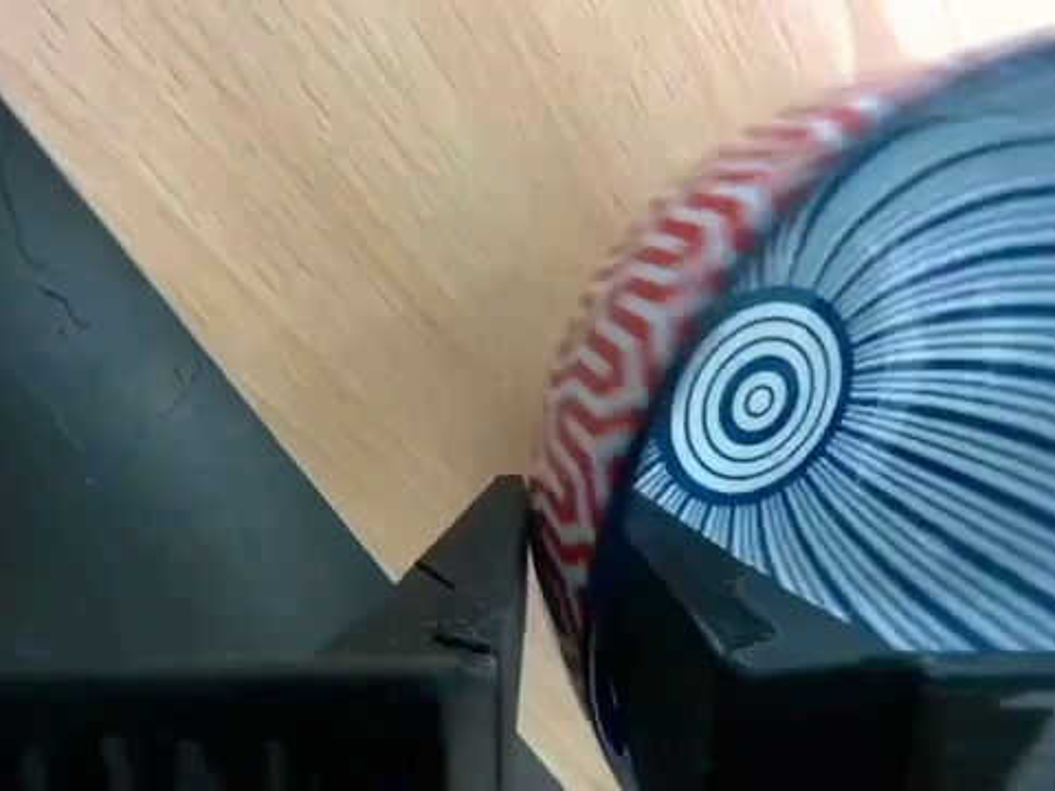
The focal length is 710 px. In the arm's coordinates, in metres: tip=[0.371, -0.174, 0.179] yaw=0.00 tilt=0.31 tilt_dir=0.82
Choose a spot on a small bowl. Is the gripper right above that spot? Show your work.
Small bowl: pixel (860, 374)
Where the gripper would land: (520, 469)
Gap right in the image ~ 0.049 m
Gap up in the image ~ 0.021 m
Image right, in the arm's axes = (cos(yaw), sin(yaw)) = (cos(0.00), sin(0.00)) = (1.000, 0.000)
Image up, in the arm's axes = (-sin(yaw), cos(yaw)) = (0.000, 1.000)
Move = gap right * image right + gap up * image up = 0.049 * (1.000, 0.000) + 0.021 * (0.000, 1.000) = (0.049, 0.021) m
Goal = tip + move = (0.371, -0.174) + (0.049, 0.021) = (0.420, -0.153) m
Distance to move = sqrt(0.049**2 + 0.021**2) = 0.053 m
Lined up (within 0.02 m)? 0.053 >= 0.02, so no
